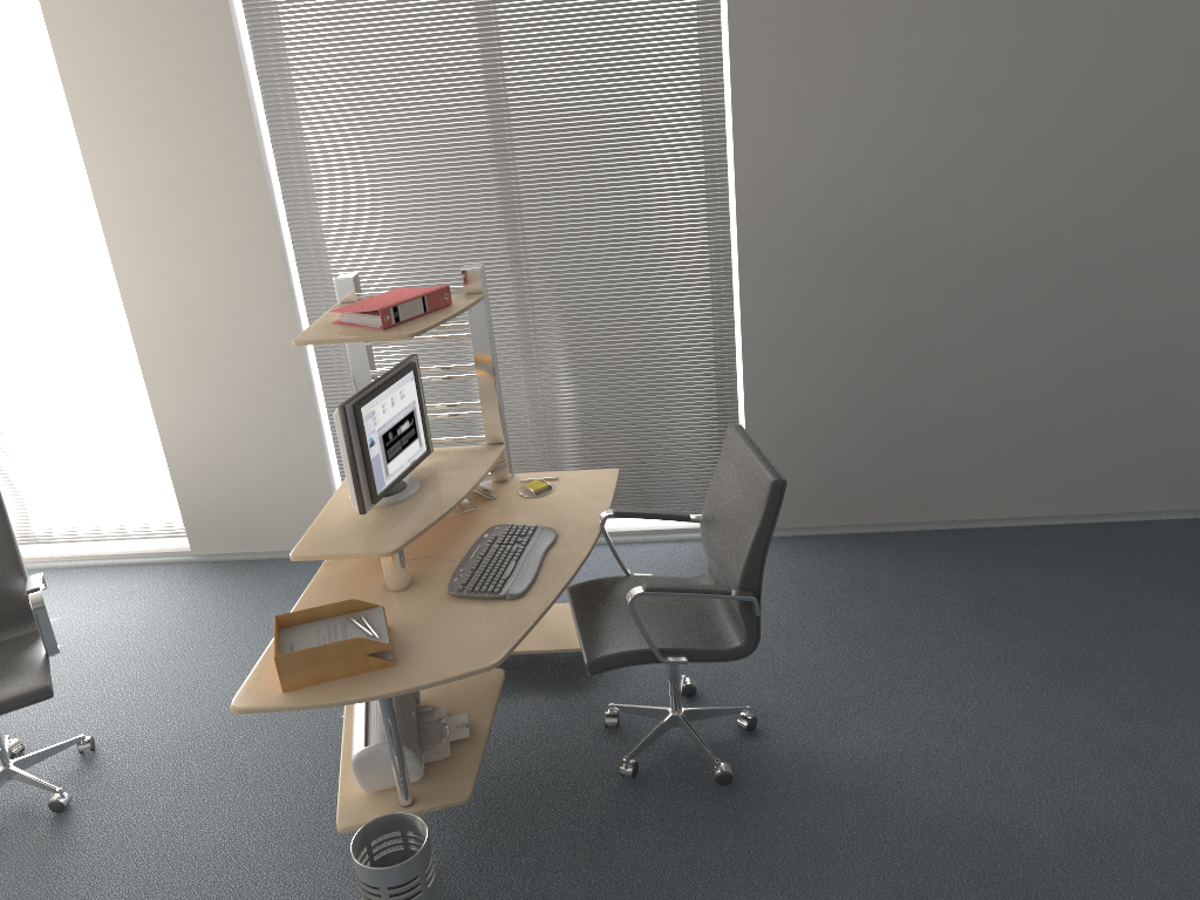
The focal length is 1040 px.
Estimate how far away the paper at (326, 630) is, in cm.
293.9
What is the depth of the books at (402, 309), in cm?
354.0
